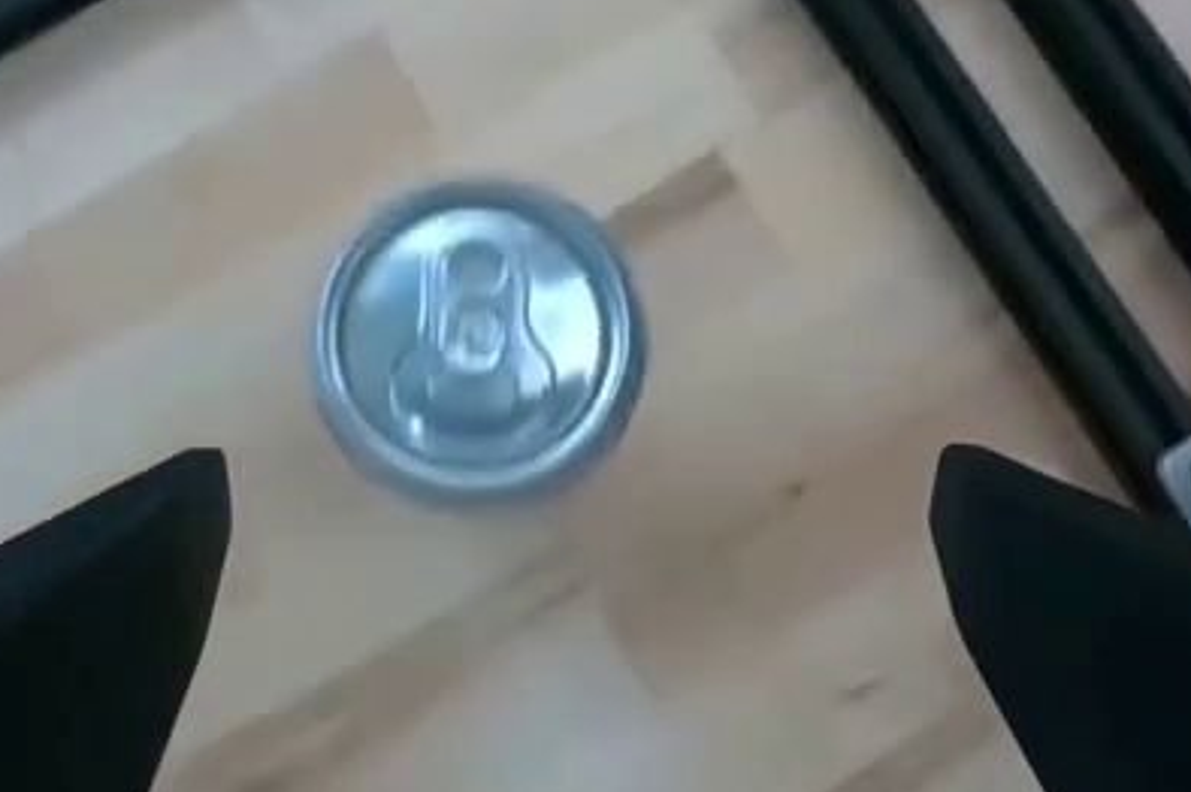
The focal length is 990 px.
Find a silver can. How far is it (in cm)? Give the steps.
Location: (482, 327)
Opposite edges: (315, 343), (645, 343)
Size in pixels = 645 - 315 = 330 px
Physical size ≈ 6.0 cm
Distance = focal length * physical size / size in pixels = 990 * 6.0 / 330 = 18.0 cm
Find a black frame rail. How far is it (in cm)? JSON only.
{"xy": [1132, 403], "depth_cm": 28.4}
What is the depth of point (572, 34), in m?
0.315
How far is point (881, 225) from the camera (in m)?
0.308
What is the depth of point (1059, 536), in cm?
8.5
